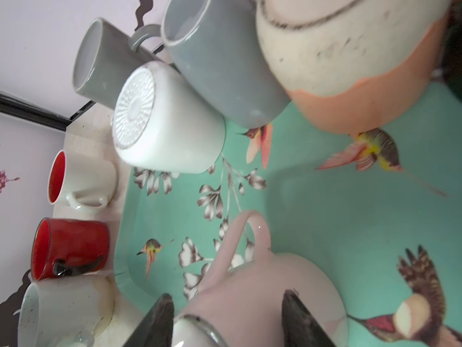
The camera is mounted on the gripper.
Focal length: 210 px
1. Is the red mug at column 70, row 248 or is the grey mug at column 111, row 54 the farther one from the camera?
My answer is the red mug.
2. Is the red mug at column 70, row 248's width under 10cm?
yes
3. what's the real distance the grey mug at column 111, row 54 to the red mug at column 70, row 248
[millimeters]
266mm or so.
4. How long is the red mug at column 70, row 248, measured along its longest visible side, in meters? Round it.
That's around 0.12m.
